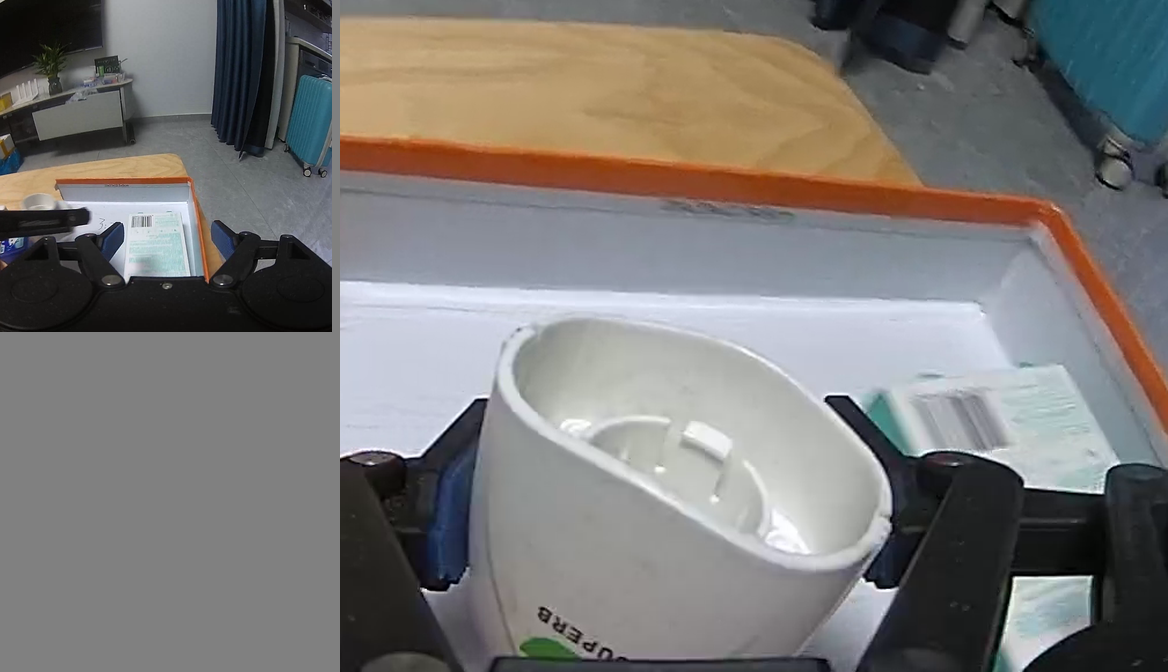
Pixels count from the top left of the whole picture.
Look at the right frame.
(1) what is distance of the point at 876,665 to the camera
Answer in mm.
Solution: 65 mm.
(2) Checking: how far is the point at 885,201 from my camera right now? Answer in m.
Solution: 0.243 m.
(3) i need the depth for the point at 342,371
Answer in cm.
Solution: 19.8 cm.
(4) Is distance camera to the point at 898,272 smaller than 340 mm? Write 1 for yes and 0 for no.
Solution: 1
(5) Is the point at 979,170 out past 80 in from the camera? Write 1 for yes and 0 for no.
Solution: 0
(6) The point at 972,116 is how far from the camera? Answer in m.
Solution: 1.205 m.
